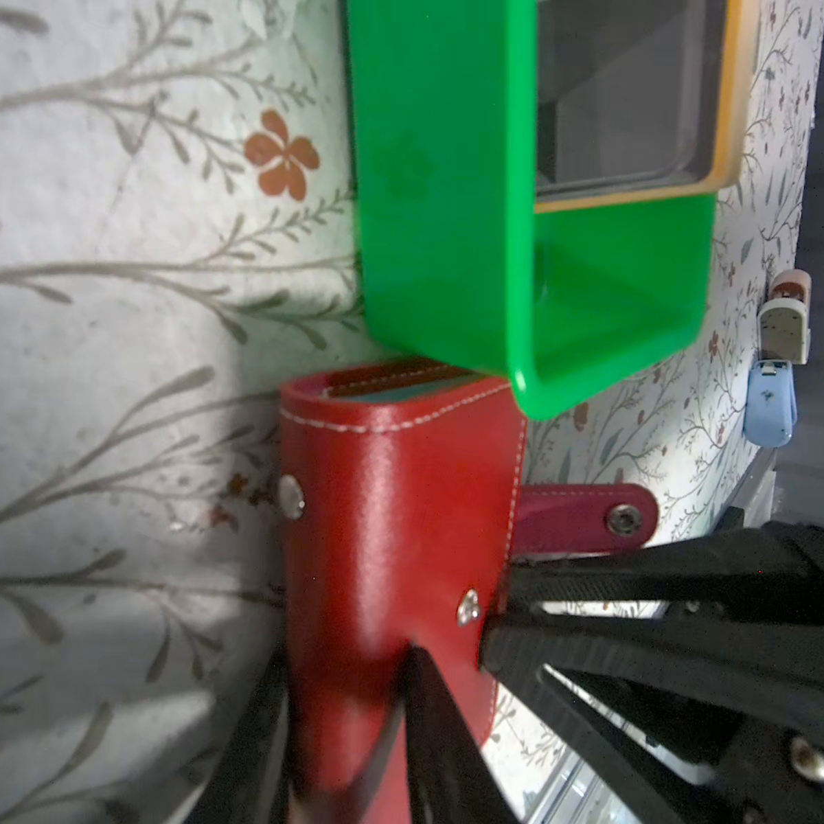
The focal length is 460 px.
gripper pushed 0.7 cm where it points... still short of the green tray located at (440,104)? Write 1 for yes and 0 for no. 1
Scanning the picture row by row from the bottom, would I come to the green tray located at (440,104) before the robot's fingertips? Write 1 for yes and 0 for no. 0
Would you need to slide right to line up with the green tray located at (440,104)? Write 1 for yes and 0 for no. 1
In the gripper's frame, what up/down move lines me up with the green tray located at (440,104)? 9.5 cm up
